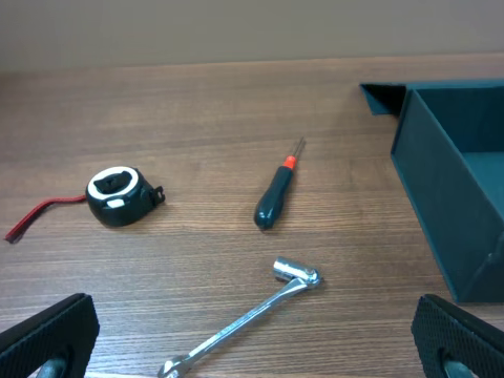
The vertical direction in the picture that takes the metal socket wrench at pixel (302, 277) to the screwdriver at pixel (270, 205) is up.
In the image, the sideways direction away from the metal socket wrench at pixel (302, 277) for the gripper is left.
The gripper backs away from the screwdriver at pixel (270, 205) by moving to the left.
